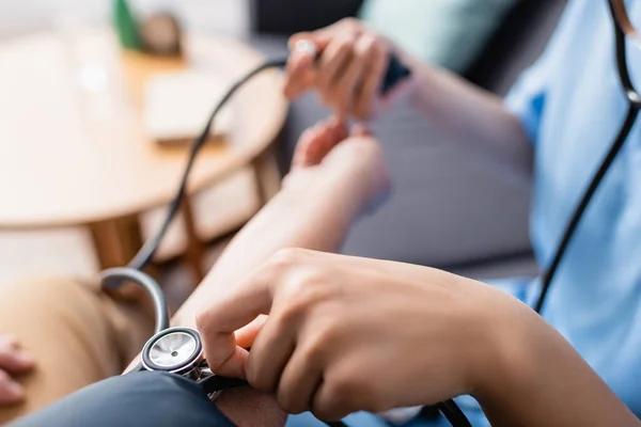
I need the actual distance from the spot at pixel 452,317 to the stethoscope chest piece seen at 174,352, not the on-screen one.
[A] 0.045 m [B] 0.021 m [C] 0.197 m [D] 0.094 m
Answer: [C] 0.197 m
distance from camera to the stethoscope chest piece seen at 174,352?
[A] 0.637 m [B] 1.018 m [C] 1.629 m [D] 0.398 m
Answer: [A] 0.637 m
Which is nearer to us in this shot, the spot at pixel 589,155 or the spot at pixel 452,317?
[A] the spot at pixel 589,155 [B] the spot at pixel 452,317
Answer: [B] the spot at pixel 452,317
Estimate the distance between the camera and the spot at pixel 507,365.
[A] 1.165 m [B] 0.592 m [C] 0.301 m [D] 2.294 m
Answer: [B] 0.592 m
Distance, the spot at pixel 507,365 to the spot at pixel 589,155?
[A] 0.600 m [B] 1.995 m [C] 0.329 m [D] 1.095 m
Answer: [C] 0.329 m
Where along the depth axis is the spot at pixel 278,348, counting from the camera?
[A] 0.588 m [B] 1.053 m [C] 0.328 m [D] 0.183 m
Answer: [A] 0.588 m
